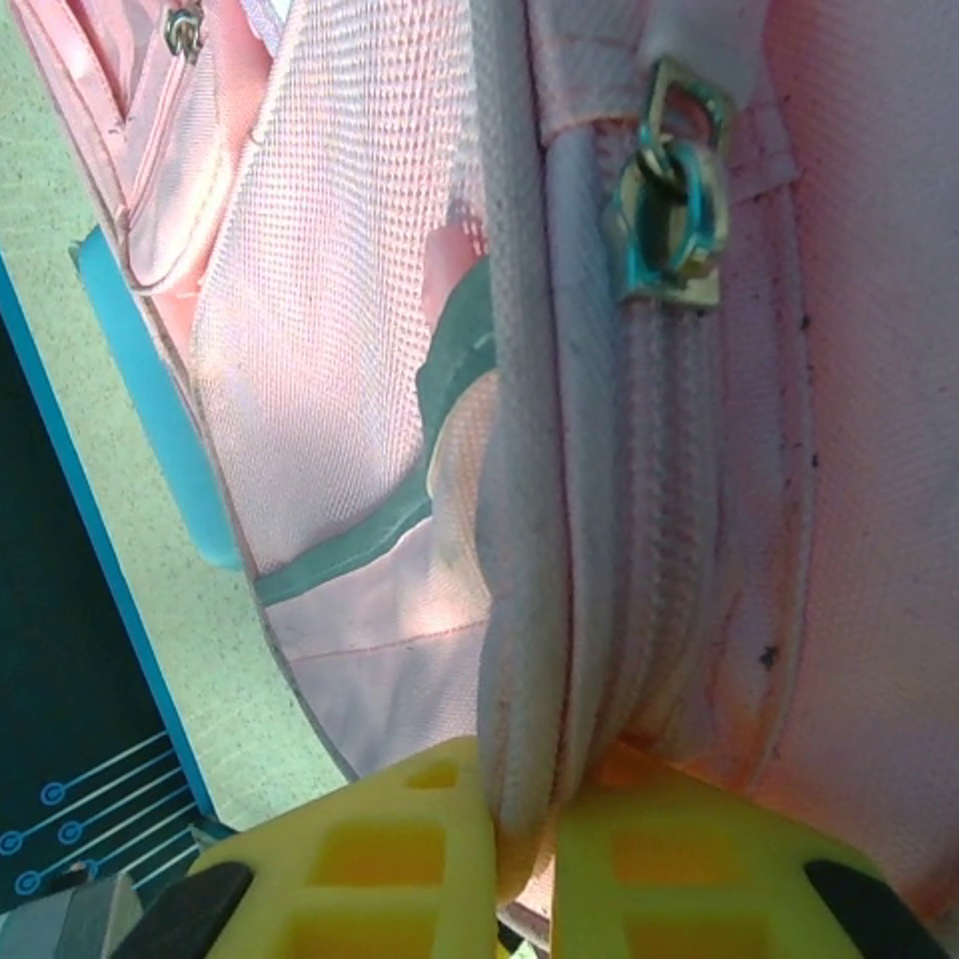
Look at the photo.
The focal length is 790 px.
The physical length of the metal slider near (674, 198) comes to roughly 2 cm.
